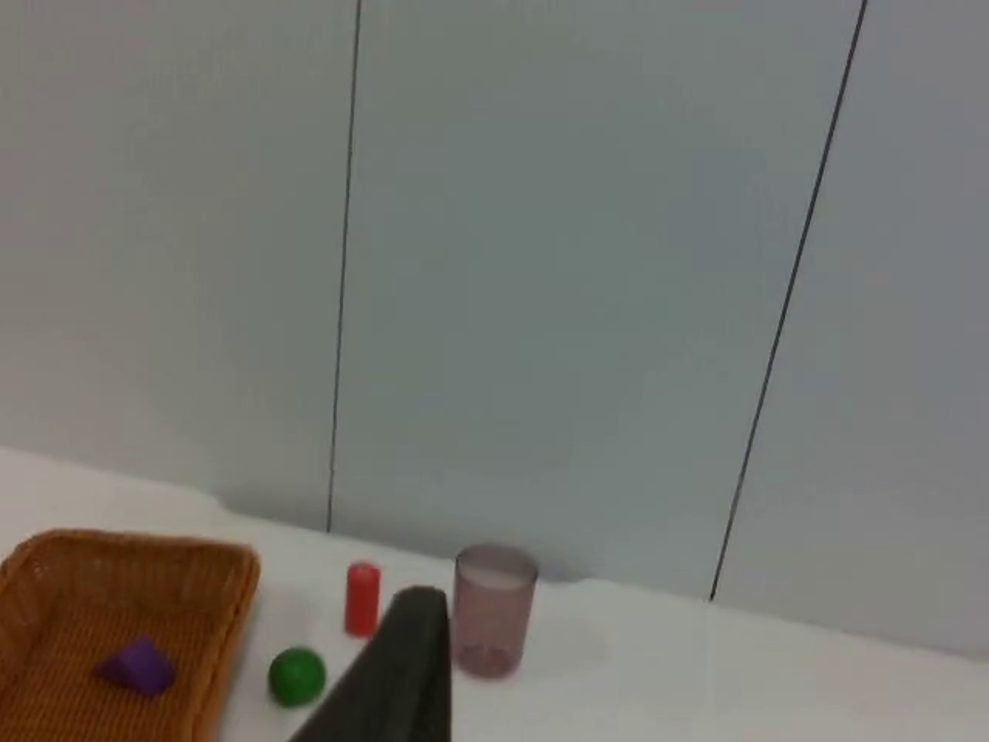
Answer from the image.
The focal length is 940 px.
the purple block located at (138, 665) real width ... 4.8 centimetres.
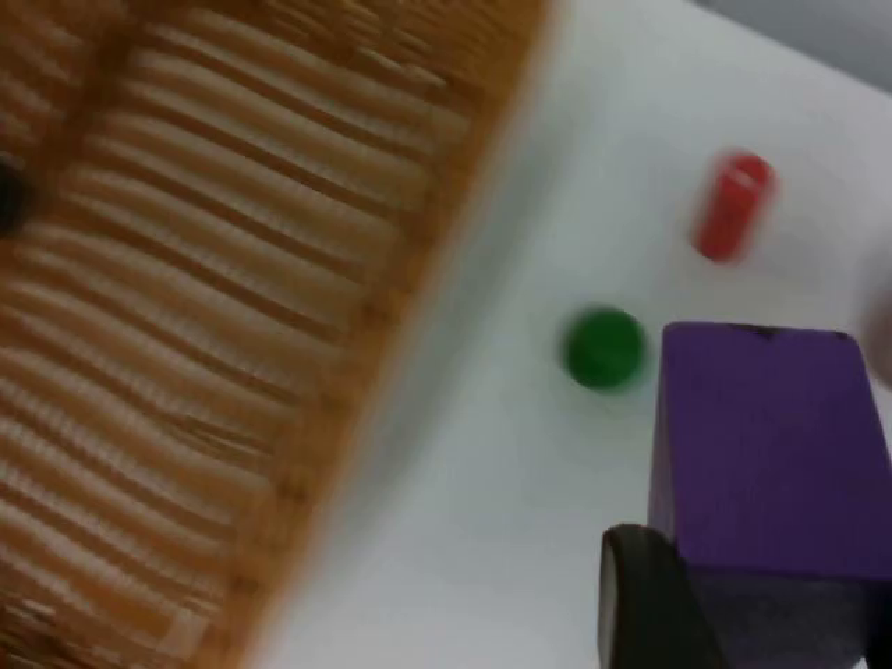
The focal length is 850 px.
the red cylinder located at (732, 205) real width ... 3.0 centimetres.
